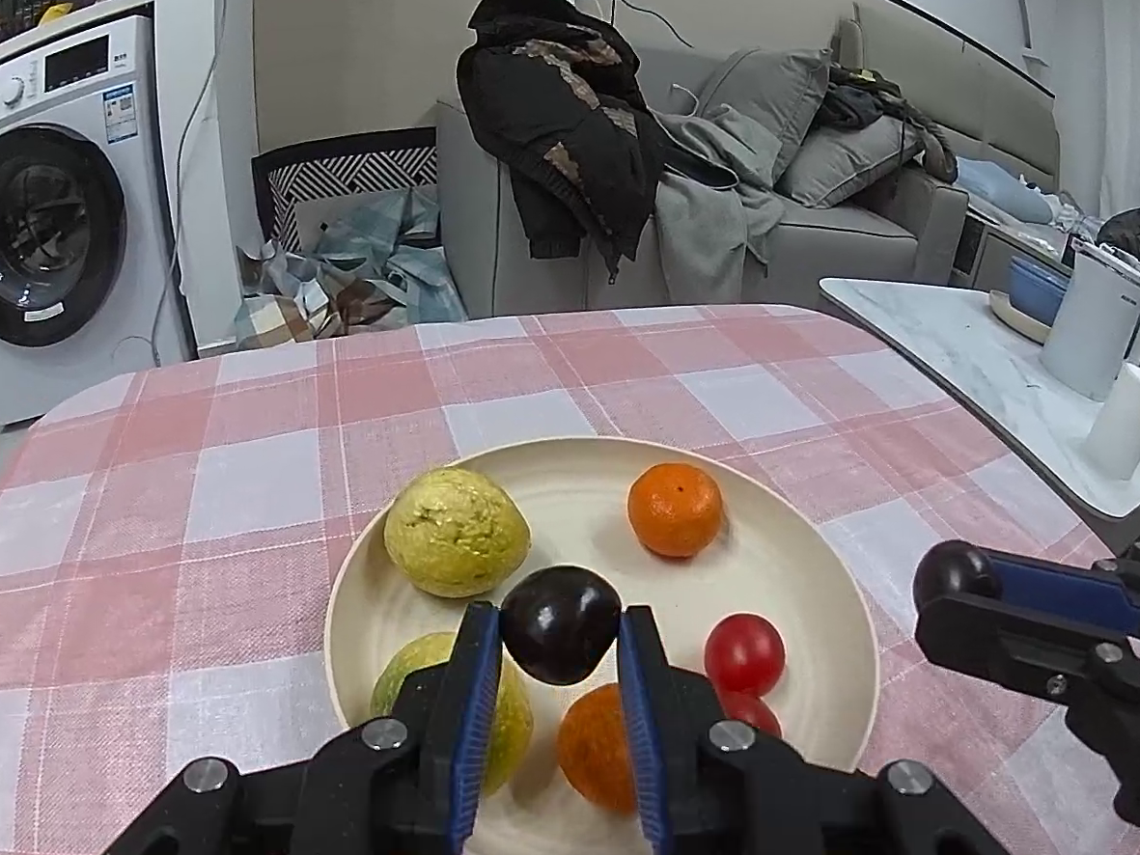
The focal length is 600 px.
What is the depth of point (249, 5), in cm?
100.0
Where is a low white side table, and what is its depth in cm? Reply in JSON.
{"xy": [990, 384], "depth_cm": 63.0}
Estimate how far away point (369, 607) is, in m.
0.206
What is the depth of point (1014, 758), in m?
0.167
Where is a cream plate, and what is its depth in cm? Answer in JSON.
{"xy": [421, 606], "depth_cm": 21.9}
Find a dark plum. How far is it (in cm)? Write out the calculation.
Location: (558, 625)
Endpoints: (524, 671), (592, 572)
Size in pixels = √((592 - 524)² + (671 - 572)²) = 120 px
True size ≈ 2.5 cm
Depth = focal length × true size / size in pixels = 600 × 2.5 / 120 = 12.5 cm
